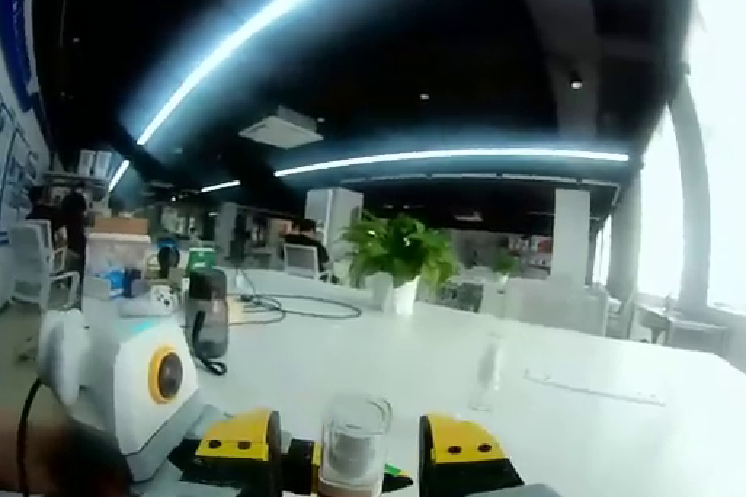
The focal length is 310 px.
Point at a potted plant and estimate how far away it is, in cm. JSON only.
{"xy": [397, 256], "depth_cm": 88.3}
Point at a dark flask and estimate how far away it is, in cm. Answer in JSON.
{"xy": [207, 324], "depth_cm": 41.2}
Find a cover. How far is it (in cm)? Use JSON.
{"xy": [354, 441], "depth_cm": 11.0}
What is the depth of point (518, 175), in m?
4.32
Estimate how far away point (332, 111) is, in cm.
341.0
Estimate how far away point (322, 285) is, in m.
1.52
